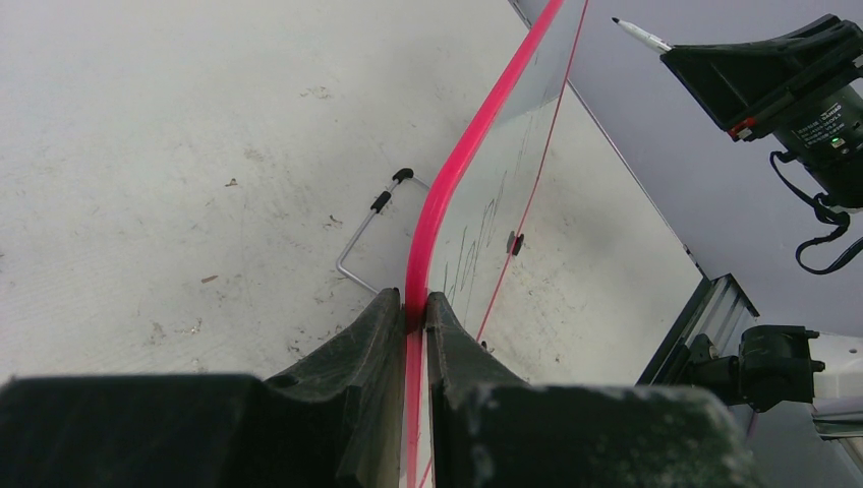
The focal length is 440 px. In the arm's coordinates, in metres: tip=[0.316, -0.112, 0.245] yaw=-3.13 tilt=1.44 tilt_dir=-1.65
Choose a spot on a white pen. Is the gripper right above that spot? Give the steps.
White pen: pixel (651, 41)
Where the gripper would land: (257, 407)
Offset right in the image: about 0.225 m
Offset up in the image: about 0.294 m
Image right, in the arm's axes = (cos(yaw), sin(yaw)) = (cos(-3.13), sin(-3.13)) = (-1.000, -0.012)
Image up, in the arm's axes = (-sin(yaw), cos(yaw)) = (0.012, -1.000)
Move = offset right * image right + offset up * image up = 0.225 * (-1.000, -0.012) + 0.294 * (0.012, -1.000) = (-0.221, -0.297) m
New position = tip + move = (0.316, -0.112) + (-0.221, -0.297) = (0.095, -0.409) m
Length of the move = sqrt((-0.221)^2 + (-0.297)^2) = 0.370 m
Lined up (within 0.02 m)? 0.370 >= 0.02, so no
